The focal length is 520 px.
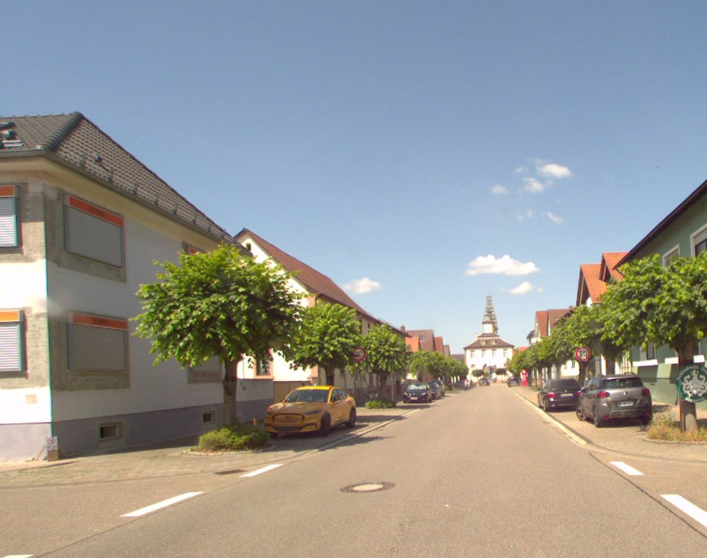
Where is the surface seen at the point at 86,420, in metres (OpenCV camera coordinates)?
(-6.42, 3.65, 14.68)

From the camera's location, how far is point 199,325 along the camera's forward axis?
43.7ft

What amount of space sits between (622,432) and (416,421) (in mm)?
9822

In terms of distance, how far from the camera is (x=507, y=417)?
65.0 feet

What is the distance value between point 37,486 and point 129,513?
4.22m

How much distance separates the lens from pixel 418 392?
1456 inches

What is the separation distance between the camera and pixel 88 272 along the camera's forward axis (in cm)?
1559

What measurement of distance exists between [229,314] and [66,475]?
14.4 feet

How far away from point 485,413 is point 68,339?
50.0 ft

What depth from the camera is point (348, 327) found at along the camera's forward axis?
22229 millimetres

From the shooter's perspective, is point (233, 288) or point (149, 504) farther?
point (233, 288)

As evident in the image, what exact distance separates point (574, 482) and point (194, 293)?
9519mm

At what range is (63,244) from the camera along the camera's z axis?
14.9 metres

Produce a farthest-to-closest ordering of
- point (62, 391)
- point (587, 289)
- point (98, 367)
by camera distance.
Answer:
1. point (587, 289)
2. point (98, 367)
3. point (62, 391)

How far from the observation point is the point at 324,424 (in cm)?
1662

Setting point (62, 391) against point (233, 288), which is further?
point (62, 391)

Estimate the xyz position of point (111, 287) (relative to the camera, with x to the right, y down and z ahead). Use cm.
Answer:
(-619, 41, 1625)

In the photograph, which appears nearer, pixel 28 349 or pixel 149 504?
pixel 149 504

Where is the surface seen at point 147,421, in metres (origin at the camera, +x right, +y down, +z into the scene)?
(-5.81, 4.27, 16.86)

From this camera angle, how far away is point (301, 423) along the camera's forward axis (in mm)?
16223

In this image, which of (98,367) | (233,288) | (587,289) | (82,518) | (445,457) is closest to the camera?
(82,518)

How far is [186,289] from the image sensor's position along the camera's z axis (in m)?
13.2

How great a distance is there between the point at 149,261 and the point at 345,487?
12.4m
